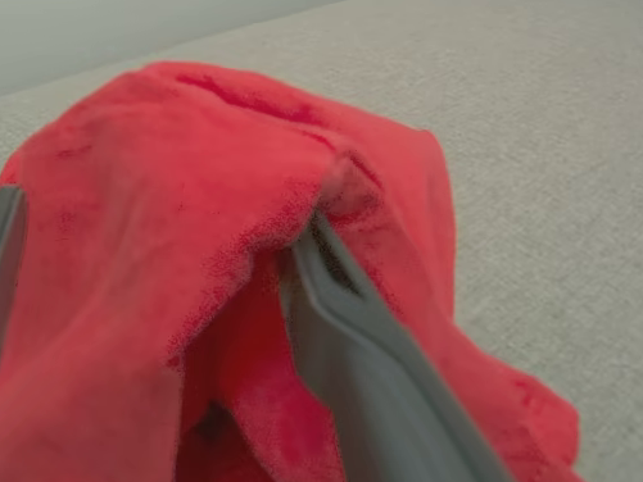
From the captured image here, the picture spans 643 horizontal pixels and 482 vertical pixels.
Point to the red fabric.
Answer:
(158,169)

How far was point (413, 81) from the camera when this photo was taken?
0.439m

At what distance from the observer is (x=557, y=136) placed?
40.4 centimetres

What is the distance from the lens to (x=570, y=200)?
0.350 m

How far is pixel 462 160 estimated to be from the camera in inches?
14.27

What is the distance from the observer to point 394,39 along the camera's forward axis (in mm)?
506

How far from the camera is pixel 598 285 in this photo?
0.304 metres

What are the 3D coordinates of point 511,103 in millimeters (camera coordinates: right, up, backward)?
(117, 89, -431)

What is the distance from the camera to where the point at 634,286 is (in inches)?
12.16

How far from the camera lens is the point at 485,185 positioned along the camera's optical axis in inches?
13.62

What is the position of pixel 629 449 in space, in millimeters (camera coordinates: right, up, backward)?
(99, -68, -242)
